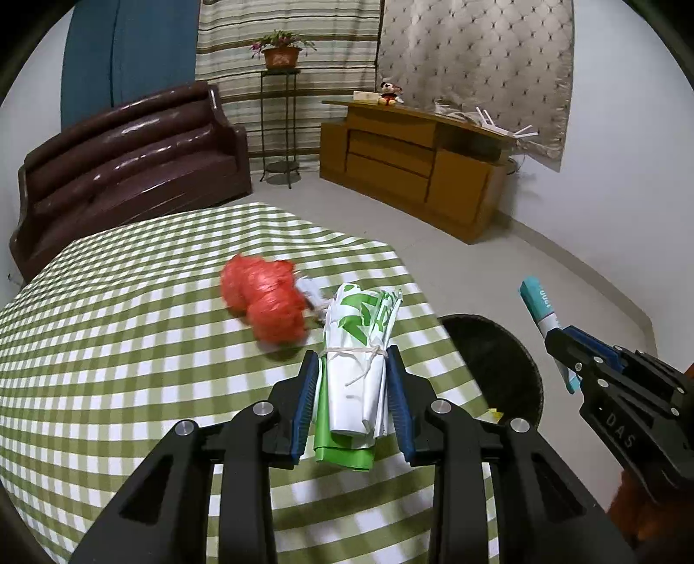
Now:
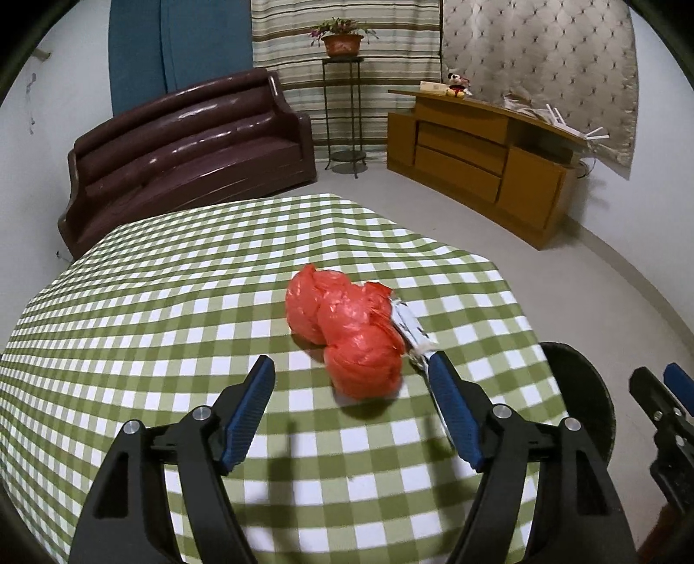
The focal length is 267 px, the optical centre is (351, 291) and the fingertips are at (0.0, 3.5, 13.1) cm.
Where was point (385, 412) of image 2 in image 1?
[296, 355]
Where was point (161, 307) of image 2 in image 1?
[123, 301]
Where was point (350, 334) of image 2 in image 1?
[263, 293]
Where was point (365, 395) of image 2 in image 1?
[278, 340]
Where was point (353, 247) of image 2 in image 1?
[274, 243]
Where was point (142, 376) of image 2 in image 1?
[111, 355]
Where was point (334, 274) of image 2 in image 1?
[254, 258]
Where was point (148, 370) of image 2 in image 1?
[116, 350]
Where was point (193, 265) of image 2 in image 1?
[146, 267]
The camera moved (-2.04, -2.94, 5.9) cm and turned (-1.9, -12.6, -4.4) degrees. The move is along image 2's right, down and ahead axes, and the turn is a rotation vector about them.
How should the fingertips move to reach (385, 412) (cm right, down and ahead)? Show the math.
Same point in image 1: (296, 355)
Lens distortion: too large to triangulate
Estimated depth ≈ 14.1 cm
Right of the camera ≈ 2.0 cm
Down from the camera ≈ 7.0 cm
From the fingertips = (right, down, depth) - fingertips = (2.0, 7.0, 14.1) - (0.0, 3.5, 13.1) = (2.0, 3.5, 1.0) cm
Between the fingers? no
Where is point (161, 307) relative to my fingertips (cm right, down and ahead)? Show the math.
Same point in image 1: (123, 301)
Lens distortion: too large to triangulate
Estimated depth ≈ 20.4 cm
Right of the camera ≈ -17.8 cm
Down from the camera ≈ 1.5 cm
From the fingertips = (right, down, depth) - fingertips = (-17.8, 1.5, 20.4) - (0.0, 3.5, 13.1) = (-17.8, -2.0, 7.3) cm
Between the fingers? no
